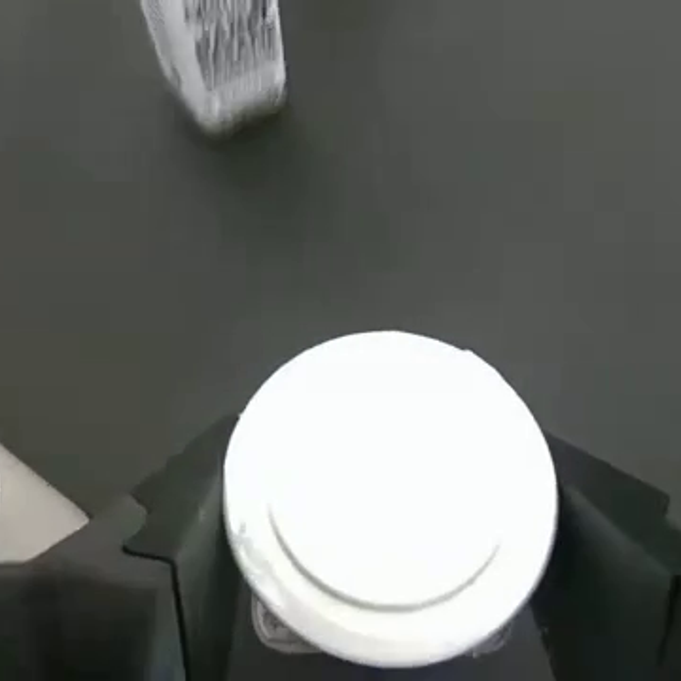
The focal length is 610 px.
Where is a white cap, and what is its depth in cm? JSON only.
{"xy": [390, 481], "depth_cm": 7.6}
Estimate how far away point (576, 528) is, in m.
0.075
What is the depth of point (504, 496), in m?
0.075
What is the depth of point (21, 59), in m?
0.289
